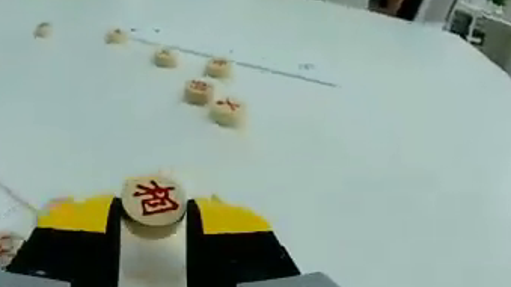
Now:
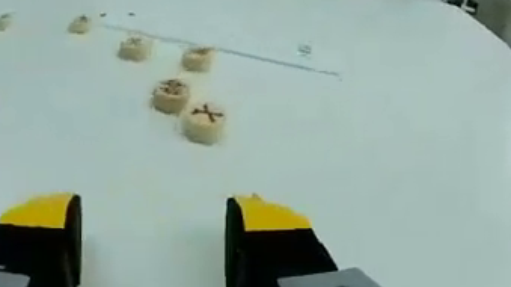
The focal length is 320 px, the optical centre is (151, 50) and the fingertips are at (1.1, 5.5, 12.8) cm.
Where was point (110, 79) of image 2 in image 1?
[144, 82]
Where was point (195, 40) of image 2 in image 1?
[213, 53]
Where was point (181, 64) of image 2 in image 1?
[205, 71]
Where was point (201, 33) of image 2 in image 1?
[218, 49]
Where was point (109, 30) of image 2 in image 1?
[138, 43]
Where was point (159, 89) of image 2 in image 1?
[188, 87]
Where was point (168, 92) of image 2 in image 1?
[196, 89]
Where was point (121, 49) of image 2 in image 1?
[154, 57]
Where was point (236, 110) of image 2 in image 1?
[255, 109]
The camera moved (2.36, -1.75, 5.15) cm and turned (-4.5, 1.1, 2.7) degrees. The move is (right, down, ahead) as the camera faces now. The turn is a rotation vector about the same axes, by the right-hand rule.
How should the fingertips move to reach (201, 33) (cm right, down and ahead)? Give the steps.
Same point in image 1: (218, 49)
Lens distortion: small
Corrected for the turn = (218, 49) rotated by (4.5, -1.1, -2.7) degrees = (211, 21)
Disparity in y = 21 - 33 = -12 px
Pixels from centre = 21 - 50 = -29 px
Depth = (focal length × move down - pixels from centre × move ahead) / disparity = (320 × (-1.75) - (-29) × 5.15) / (-12) = (-560 - (-149.35)) / (-12) = -410.65 / (-12) = 34.2 cm
Right of the camera = (x - centre x) × depth / focal length = (201 - 151) × 34.2 / 320 = 5.3 cm
Down from the camera = (y - centre y) × depth / focal length = (33 - 50) × 34.2 / 320 = -1.8 cm
From the fingertips = (right, down, depth) - fingertips = (5.3, -1.8, 34.2) - (1.1, 5.5, 12.8) = (4.2, -7.3, 21.4) cm
Would closing now pinch that exact spot? no
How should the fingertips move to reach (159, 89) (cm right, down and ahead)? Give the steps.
Same point in image 1: (188, 87)
Lens distortion: small
Corrected for the turn = (188, 87) rotated by (4.5, -1.1, -2.7) degrees = (183, 60)
Disparity in y = 60 - 89 = -29 px
Pixels from centre = 60 - 50 = 10 px
Depth = (focal length × move down - pixels from centre × move ahead) / disparity = (320 × (-1.75) - 10 × 5.15) / (-29) = (-560 - 51.5) / (-29) = -611.5 / (-29) = 21.1 cm
Right of the camera = (x - centre x) × depth / focal length = (159 - 151) × 21.1 / 320 = 0.5 cm
Down from the camera = (y - centre y) × depth / focal length = (89 - 50) × 21.1 / 320 = 2.6 cm
From the fingertips = (right, down, depth) - fingertips = (0.5, 2.6, 21.1) - (1.1, 5.5, 12.8) = (-0.6, -2.9, 8.3) cm
Would closing now pinch that exact spot? no
